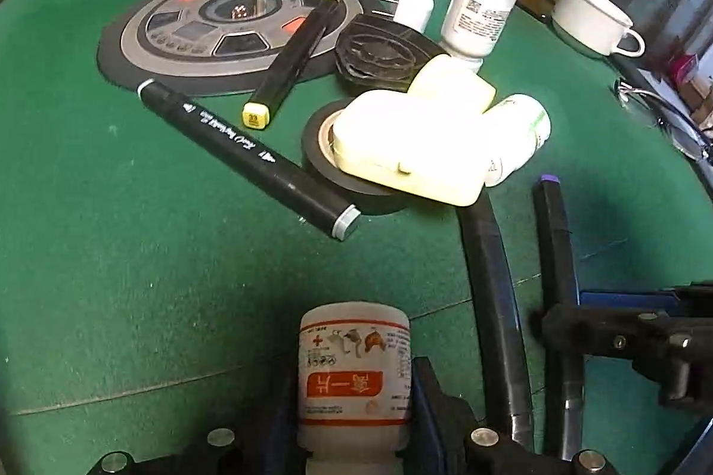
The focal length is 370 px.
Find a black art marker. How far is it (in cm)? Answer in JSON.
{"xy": [251, 159], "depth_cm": 14.7}
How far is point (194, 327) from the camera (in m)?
0.129
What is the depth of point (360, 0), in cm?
24.3
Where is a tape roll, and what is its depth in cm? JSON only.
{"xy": [374, 199], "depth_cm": 14.7}
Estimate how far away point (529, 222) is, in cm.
17.2
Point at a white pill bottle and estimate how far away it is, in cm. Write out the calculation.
Position in the image: (355, 344)
Endpoints: (298, 406), (408, 406)
Size in pixels = 408 − 298 = 110 px
Real size ≈ 3.0 cm
Depth = focal length × real size ÷ size in pixels = 370 × 3.0 ÷ 110 = 10.1 cm
